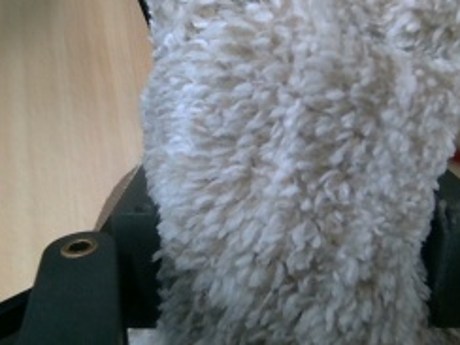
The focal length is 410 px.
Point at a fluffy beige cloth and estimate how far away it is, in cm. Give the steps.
Position in the image: (306, 136)
Edge pixels: (143, 149), (450, 157)
Apparent span = √((450 - 143)² + (157 - 149)²) = 307 px
Physical span ≈ 5.5 cm
Distance from the camera = focal length · physical span / apparent span = 410 · 5.5 / 307 = 7.3 cm
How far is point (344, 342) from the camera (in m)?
0.068
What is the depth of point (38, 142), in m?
0.209
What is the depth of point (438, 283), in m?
0.075
